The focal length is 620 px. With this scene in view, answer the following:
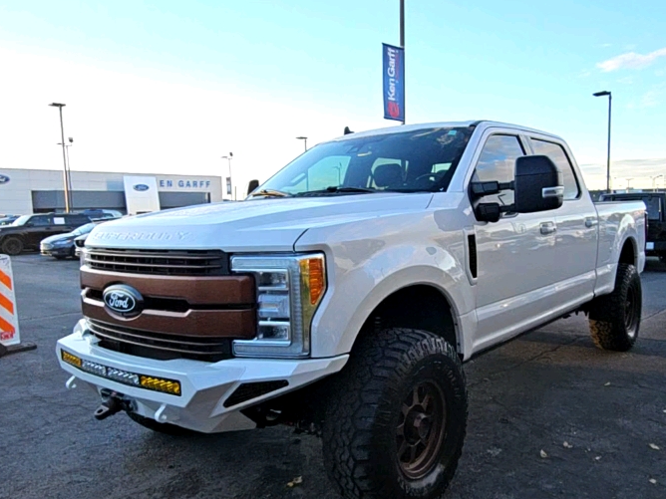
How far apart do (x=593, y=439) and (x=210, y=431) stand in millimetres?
2506

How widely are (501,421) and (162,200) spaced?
64573 millimetres

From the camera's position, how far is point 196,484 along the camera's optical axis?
3386mm

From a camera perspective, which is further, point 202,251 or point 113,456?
point 113,456

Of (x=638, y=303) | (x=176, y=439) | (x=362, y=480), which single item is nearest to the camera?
(x=362, y=480)

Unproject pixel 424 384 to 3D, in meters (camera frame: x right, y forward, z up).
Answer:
(0.45, 3.01, -0.67)

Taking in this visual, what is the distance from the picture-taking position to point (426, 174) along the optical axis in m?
3.84

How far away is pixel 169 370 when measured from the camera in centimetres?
266

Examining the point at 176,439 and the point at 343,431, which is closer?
the point at 343,431

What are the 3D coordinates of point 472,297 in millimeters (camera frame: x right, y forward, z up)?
(812, 3576, -282)

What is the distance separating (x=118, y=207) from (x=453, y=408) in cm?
6550

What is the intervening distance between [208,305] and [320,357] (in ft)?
1.74

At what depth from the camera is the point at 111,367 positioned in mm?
2941

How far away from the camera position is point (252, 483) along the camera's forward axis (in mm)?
3373

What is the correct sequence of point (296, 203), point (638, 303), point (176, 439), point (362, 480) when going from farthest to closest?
point (638, 303) → point (176, 439) → point (296, 203) → point (362, 480)

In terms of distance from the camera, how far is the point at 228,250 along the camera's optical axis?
2.68 meters

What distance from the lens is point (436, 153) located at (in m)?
3.99

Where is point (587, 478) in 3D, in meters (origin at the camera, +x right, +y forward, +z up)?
(1.40, 3.27, -1.26)

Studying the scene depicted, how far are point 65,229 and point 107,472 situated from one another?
25.1 metres

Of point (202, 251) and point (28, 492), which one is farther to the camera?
point (28, 492)

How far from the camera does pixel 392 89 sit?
1309 cm

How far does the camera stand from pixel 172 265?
111 inches

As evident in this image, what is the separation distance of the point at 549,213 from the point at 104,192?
64539mm
